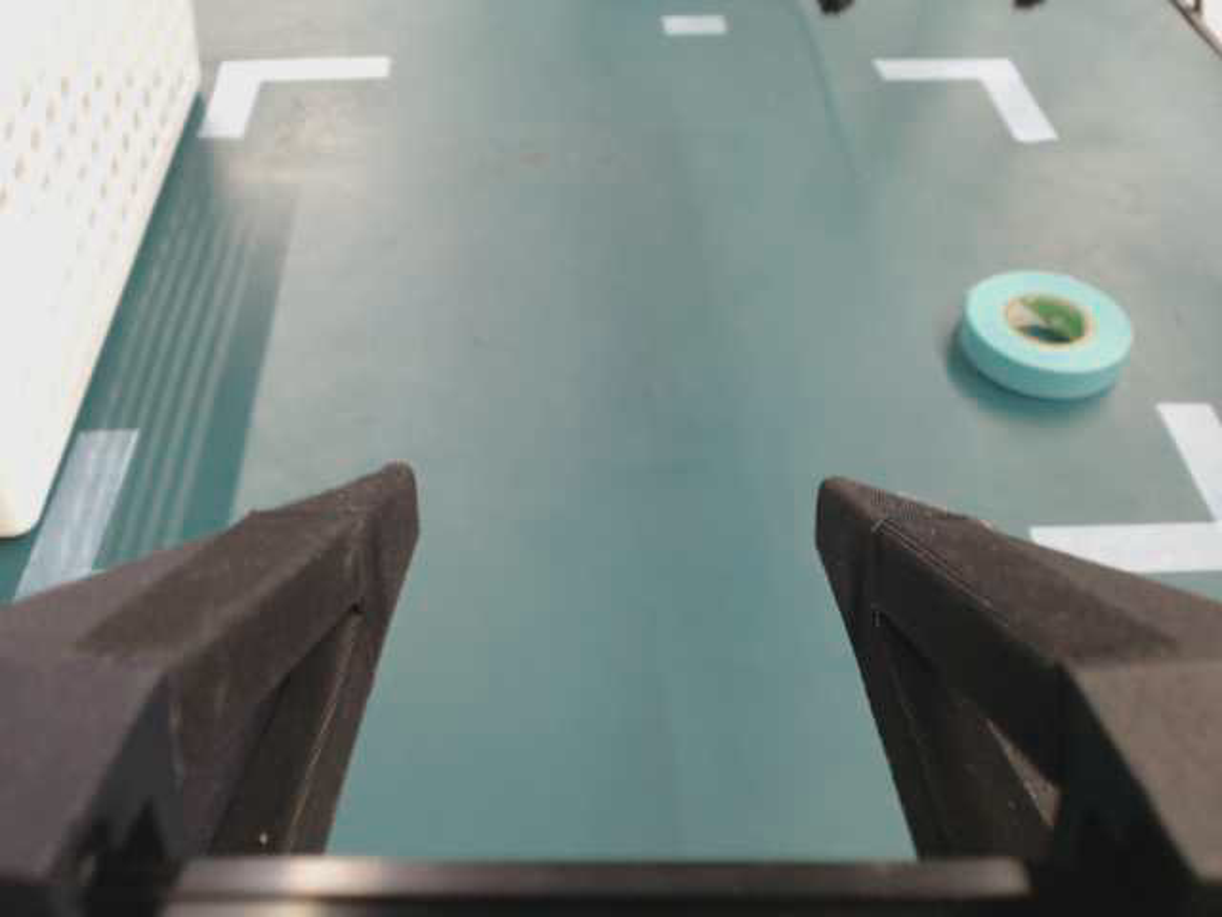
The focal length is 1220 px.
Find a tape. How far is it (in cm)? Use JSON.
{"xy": [1045, 335], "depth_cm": 42.0}
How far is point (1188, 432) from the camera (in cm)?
39.0
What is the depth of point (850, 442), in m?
0.380
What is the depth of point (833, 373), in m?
0.403
